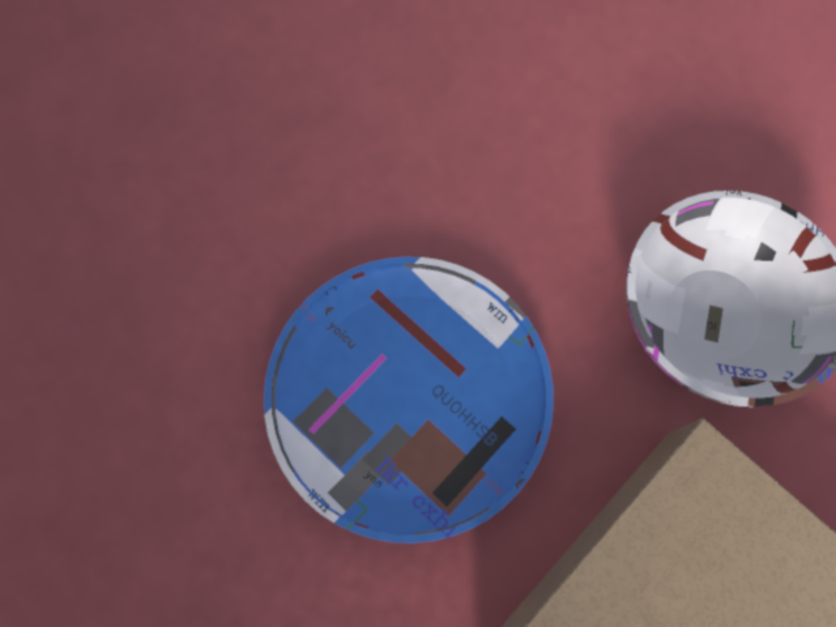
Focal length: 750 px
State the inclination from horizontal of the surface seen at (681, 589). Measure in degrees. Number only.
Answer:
0
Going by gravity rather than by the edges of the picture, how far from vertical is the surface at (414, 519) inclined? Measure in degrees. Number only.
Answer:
70
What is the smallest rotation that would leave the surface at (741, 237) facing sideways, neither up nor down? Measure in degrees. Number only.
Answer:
43
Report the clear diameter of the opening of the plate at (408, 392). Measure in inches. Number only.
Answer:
7
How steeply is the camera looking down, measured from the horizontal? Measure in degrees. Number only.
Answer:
73
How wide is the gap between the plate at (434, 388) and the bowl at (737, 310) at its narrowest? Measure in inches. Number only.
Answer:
2
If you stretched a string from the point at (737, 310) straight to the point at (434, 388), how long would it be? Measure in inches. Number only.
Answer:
8
